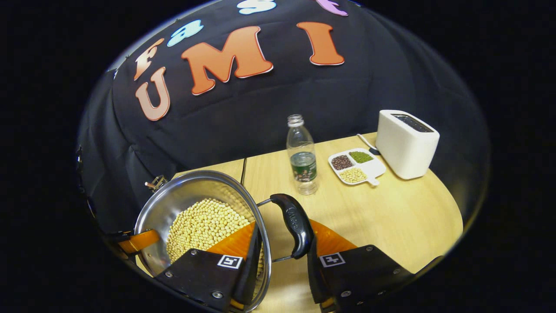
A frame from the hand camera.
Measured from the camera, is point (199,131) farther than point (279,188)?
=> yep
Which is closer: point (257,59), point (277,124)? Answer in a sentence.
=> Looking at point (257,59) and point (277,124), what sits nearer the lens is point (257,59).
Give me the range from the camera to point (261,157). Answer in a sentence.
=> Point (261,157) sits 59.4 cm from the camera.
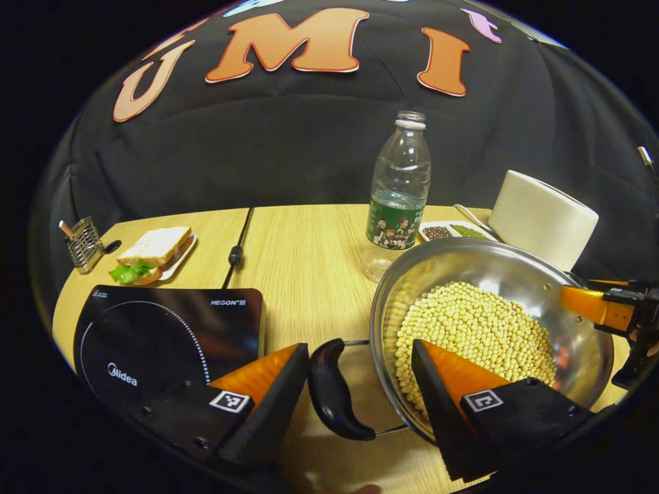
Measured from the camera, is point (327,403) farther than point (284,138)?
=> nope
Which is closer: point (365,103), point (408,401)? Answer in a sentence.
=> Looking at point (365,103) and point (408,401), what sits nearer the lens is point (408,401).
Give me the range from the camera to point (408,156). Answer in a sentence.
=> Point (408,156) sits 18.3 cm from the camera.
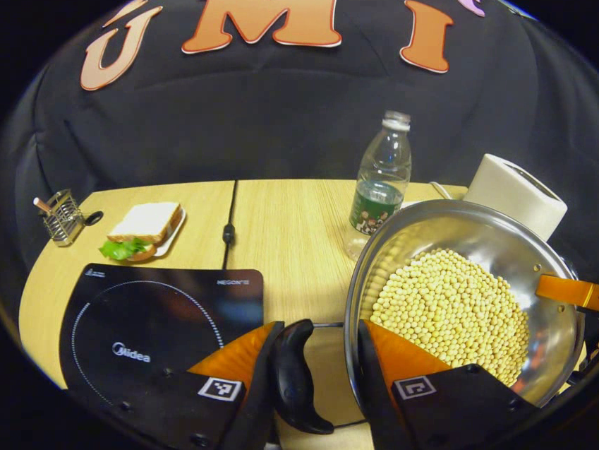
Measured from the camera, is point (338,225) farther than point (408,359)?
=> yep
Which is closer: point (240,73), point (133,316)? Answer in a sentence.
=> Looking at point (240,73) and point (133,316), what sits nearer the lens is point (133,316).
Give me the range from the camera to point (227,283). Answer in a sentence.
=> Point (227,283) sits 22.4 cm from the camera.
